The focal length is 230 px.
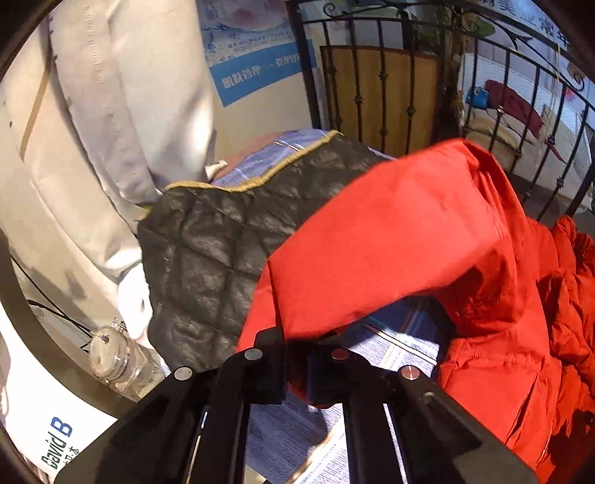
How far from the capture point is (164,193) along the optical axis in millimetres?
229

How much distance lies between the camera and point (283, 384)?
6.7 cm

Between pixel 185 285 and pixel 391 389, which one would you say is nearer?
pixel 391 389

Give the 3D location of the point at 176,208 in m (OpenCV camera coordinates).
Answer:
(-0.138, -0.049, 0.229)

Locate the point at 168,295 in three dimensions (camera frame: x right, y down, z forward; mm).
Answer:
(-136, 46, 210)

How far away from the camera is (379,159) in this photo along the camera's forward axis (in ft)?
1.162

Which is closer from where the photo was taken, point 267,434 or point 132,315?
point 267,434

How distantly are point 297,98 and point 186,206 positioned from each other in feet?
3.232

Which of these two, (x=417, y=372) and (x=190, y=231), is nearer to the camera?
(x=417, y=372)

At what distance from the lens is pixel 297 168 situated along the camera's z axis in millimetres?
324

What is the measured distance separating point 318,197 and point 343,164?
0.298 feet

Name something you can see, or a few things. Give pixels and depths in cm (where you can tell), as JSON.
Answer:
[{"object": "clear bottle", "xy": [112, 357]}, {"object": "black quilted garment", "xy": [223, 246], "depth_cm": 23.6}, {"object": "cloth", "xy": [394, 350], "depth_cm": 26.7}, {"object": "pale coat", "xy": [93, 149]}, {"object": "black iron railing", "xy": [383, 76]}]

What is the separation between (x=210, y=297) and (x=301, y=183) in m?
0.193

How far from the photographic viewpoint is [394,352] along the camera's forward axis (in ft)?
0.871

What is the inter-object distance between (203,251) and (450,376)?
0.318m

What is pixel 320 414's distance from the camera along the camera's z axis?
23.1 centimetres

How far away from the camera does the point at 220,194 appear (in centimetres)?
27.0

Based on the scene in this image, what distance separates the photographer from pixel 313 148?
0.351 metres
